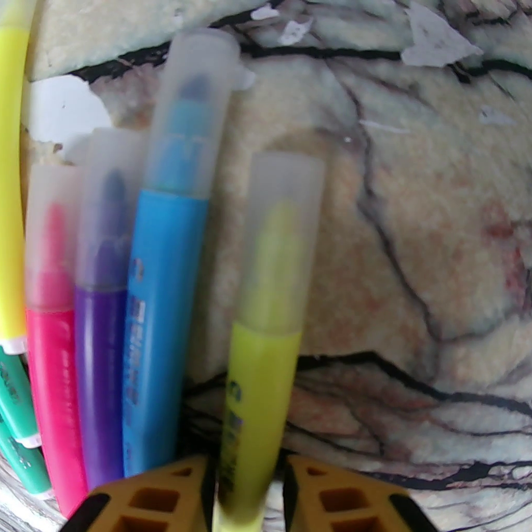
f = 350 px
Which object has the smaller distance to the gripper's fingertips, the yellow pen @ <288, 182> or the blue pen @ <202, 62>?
yellow pen
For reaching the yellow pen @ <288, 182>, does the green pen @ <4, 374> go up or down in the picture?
up
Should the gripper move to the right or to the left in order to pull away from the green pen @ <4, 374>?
right
